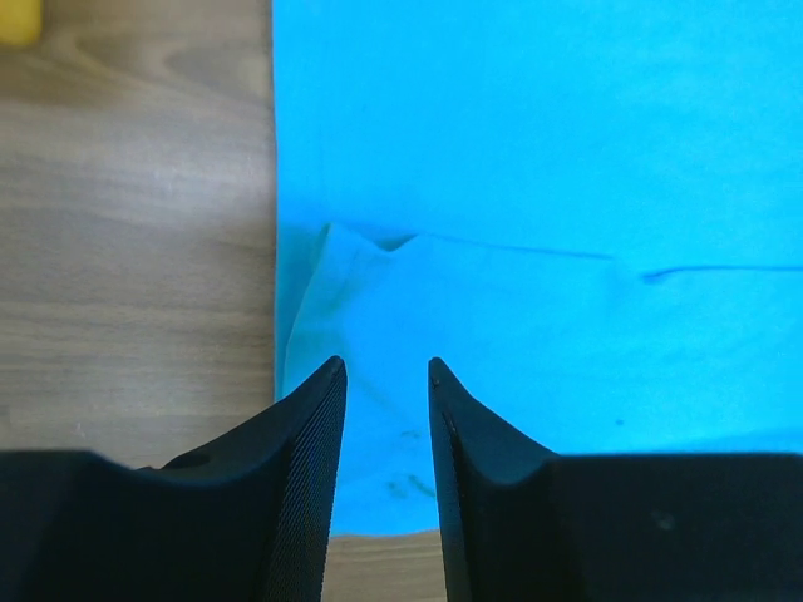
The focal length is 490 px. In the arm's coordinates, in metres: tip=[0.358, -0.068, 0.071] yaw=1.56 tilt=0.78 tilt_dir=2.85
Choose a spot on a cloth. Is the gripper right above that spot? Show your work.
Cloth: pixel (604, 356)
Where the gripper would land: (355, 336)
Offset right in the image: about 0.120 m
Offset up in the image: about -0.017 m
Image right, in the arm's axes = (cos(yaw), sin(yaw)) = (cos(1.56), sin(1.56)) = (0.011, 1.000)
Image up, in the arm's axes = (-sin(yaw), cos(yaw)) = (-1.000, 0.011)
Move = offset right * image right + offset up * image up = 0.120 * (0.011, 1.000) + (-0.017) * (-1.000, 0.011) = (0.018, 0.120) m
New position = tip + move = (0.358, -0.068) + (0.018, 0.120) = (0.376, 0.052) m
Distance to move = sqrt(0.018^2 + 0.120^2) = 0.121 m
Lined up (within 0.02 m)? 0.121 >= 0.02, so no
